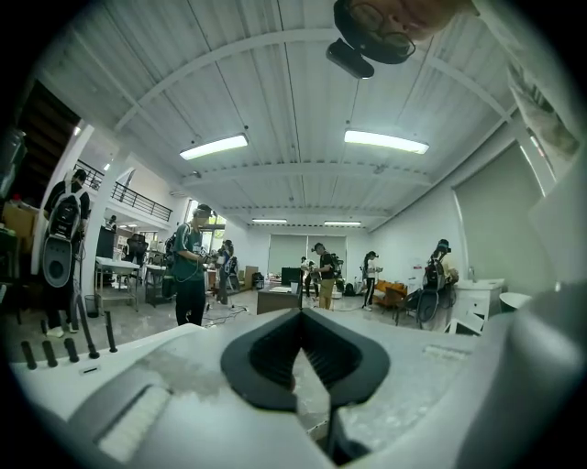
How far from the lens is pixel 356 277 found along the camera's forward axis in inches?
178.40

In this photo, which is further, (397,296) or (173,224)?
(173,224)

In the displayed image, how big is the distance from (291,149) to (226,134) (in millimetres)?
1024

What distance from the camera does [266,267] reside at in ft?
15.888

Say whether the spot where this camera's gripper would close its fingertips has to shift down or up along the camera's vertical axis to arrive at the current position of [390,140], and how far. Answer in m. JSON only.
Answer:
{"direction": "up", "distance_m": 1.228}

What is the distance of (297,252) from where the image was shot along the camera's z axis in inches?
192.08

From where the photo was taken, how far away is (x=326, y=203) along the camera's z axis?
3.725 meters

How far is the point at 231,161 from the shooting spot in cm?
222.3

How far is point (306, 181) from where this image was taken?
2.819 m

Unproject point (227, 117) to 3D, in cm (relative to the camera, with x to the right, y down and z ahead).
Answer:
(-90.8, -158.6, 135.7)

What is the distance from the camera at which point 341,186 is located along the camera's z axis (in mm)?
2878

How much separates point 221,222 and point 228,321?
401.4 cm

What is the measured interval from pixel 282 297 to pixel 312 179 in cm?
232.4

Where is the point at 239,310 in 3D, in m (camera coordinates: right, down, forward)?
(-1.285, 1.618, 2.768)

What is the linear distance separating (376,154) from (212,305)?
4.511 metres

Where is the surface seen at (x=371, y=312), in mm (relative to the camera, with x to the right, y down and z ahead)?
(1809, 1815, 2876)

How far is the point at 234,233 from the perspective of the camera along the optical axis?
506.3 cm

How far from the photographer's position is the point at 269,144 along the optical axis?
1864 mm

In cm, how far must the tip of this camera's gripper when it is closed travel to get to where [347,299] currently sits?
492.8

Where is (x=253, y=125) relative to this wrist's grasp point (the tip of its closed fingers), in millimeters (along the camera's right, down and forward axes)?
(-599, -1582, 1416)

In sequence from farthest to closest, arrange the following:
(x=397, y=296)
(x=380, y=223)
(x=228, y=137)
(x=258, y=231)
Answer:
(x=258, y=231) > (x=380, y=223) > (x=397, y=296) > (x=228, y=137)

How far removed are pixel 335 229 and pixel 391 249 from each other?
1.995 m

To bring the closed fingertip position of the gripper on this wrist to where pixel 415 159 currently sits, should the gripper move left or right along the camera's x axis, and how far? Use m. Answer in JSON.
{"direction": "right", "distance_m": 2.002}

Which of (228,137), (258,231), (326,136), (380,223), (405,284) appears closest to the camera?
(228,137)

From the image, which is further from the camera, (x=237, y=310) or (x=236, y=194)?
(x=236, y=194)

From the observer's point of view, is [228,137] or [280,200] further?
[280,200]

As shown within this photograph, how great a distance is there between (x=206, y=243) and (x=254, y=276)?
234.8 cm
